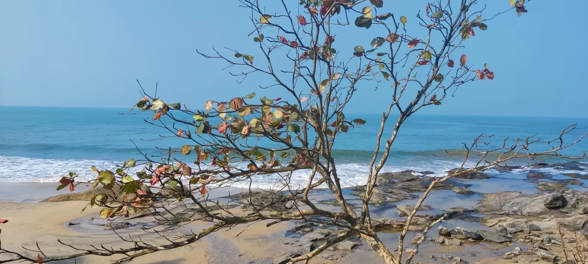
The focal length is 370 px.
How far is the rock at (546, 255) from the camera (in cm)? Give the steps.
Edge pixels: (536, 252), (557, 259)
True span: about 32.2 cm
Apparent span = sqrt((557 - 536)^2 + (259 - 252)^2) = 22 px
Depth = focal length * true span / apparent span = 370 * 32.2 / 22 = 541.5 cm
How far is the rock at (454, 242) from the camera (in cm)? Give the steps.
Edge pixels: (444, 242), (462, 242)
True span: about 31.0 cm
Apparent span = 462 - 444 = 18 px
Depth = focal length * true span / apparent span = 370 * 31.0 / 18 = 637.2 cm
